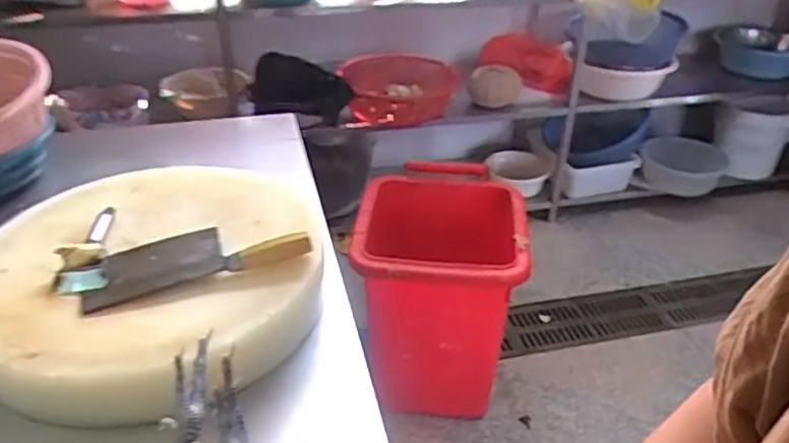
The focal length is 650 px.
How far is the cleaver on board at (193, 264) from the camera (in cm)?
78.8
